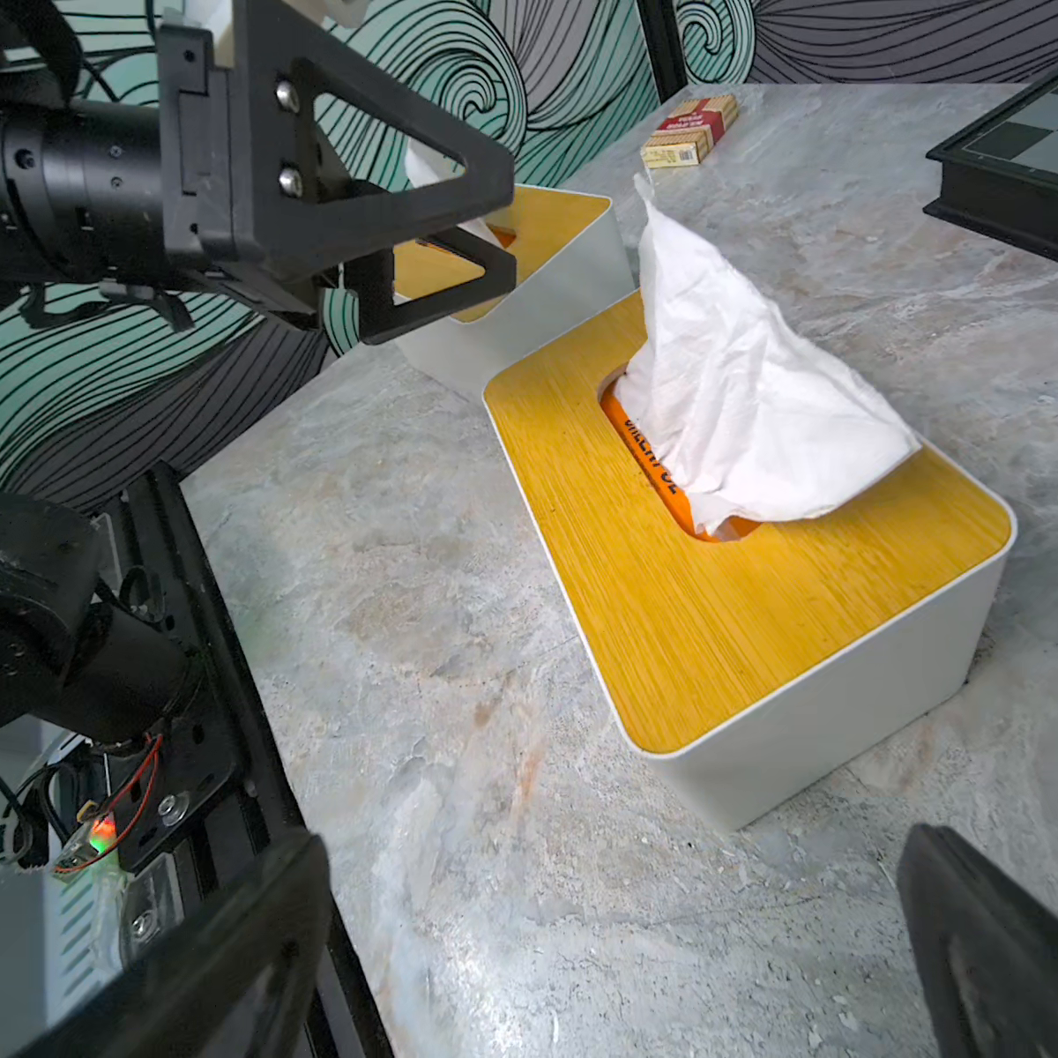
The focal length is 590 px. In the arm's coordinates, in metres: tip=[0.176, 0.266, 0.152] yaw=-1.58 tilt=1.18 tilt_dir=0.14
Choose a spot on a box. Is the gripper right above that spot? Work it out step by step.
Box: at (751, 622)
Going straight down, the gripper lands at: (754, 965)
Error right in the image ≈ 0.024 m
Error up in the image ≈ 0.071 m
Image right, in the arm's axes = (cos(yaw), sin(yaw)) = (cos(-1.58), sin(-1.58)) = (-0.009, -1.000)
Image up, in the arm's axes = (-sin(yaw), cos(yaw)) = (1.000, -0.009)
Move = error right · image right + error up · image up = 0.024 · (-0.009, -1.000) + 0.071 · (1.000, -0.009) = (0.071, -0.025) m
Target = tip + move = (0.176, 0.266) + (0.071, -0.025) = (0.247, 0.241) m
Length of the move = √(0.071² + (-0.025)²) = 0.075 m
Lined up (within 0.02 m)? 0.075 ≥ 0.02, so no
